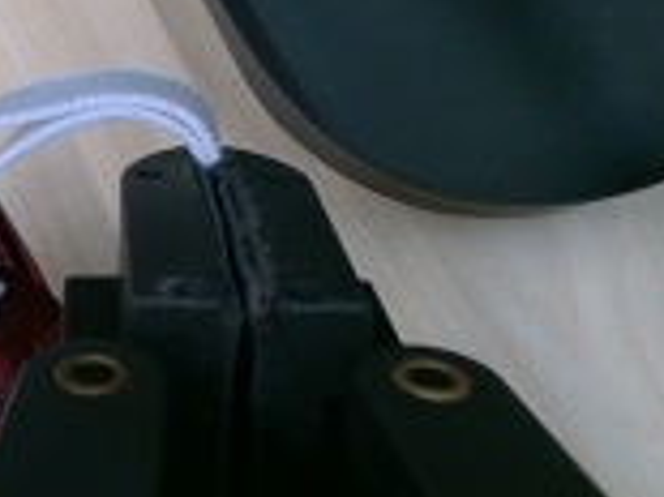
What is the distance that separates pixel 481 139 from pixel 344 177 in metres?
0.037

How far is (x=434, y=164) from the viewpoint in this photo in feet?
0.842

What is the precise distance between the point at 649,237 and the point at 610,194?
0.018 m

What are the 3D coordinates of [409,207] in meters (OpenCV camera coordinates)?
(0.019, -0.011, 0.258)

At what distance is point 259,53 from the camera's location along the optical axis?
22.6cm

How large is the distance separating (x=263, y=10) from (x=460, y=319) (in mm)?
97

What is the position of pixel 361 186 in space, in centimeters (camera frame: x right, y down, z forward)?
(0.7, -1.7, 25.6)

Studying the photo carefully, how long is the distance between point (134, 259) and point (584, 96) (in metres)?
0.203

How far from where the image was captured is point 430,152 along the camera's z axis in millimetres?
257

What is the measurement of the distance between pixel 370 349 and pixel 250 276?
0.012m

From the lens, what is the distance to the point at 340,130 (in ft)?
0.834

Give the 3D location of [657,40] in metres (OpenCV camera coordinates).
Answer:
(0.084, -0.056, 0.268)

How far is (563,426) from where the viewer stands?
259 mm

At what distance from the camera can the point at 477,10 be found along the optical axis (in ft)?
0.857

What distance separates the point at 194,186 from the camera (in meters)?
0.100

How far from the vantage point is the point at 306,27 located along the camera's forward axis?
0.837 feet

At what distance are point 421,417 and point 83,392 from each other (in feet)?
0.080

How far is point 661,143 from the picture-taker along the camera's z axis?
266 millimetres
